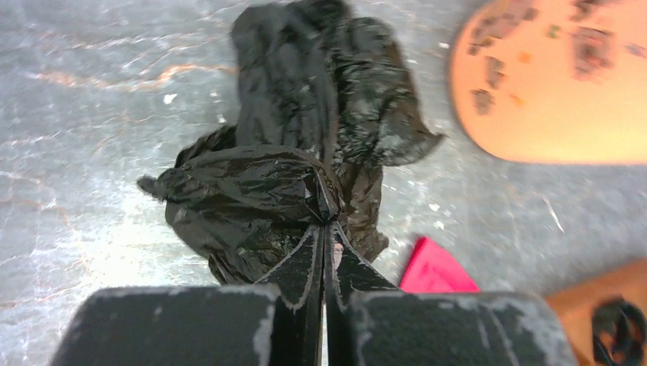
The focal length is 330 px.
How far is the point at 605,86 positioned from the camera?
0.25 metres

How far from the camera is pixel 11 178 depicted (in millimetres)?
250

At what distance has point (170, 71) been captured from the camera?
29.1 cm

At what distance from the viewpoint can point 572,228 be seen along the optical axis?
20.30 inches

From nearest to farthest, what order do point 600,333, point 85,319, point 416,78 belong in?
point 85,319
point 416,78
point 600,333

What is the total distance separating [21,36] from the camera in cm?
25.1

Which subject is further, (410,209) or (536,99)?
(410,209)

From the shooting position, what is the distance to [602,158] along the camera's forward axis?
316 millimetres

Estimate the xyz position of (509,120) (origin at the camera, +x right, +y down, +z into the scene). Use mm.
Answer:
(191, -67, 347)

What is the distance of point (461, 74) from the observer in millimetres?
379

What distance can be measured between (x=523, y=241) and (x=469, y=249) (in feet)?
0.34

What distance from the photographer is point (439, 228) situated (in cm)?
41.2

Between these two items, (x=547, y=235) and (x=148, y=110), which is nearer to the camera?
(x=148, y=110)

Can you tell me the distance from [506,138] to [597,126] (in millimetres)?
97

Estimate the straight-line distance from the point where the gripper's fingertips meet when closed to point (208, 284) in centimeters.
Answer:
20.9

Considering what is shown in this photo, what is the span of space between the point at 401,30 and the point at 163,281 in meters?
0.37

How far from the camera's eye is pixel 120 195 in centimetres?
27.8

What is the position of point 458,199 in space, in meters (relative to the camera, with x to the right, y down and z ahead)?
(0.166, 0.020, 0.422)

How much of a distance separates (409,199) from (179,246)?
0.25 metres

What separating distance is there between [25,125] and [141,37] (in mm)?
113

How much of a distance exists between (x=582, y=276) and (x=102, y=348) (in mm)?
672

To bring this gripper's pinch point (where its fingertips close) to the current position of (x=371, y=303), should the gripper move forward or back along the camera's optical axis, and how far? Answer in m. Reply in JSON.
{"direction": "back", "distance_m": 0.116}

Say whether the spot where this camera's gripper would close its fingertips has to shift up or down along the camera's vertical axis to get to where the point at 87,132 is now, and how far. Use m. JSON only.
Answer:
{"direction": "up", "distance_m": 0.061}

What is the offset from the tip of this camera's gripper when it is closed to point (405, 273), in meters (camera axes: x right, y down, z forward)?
(0.092, 0.087, 0.239)

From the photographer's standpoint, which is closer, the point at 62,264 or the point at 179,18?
the point at 62,264

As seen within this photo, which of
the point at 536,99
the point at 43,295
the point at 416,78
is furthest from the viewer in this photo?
the point at 416,78

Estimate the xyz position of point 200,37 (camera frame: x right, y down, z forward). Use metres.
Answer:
(-0.118, -0.134, 0.300)
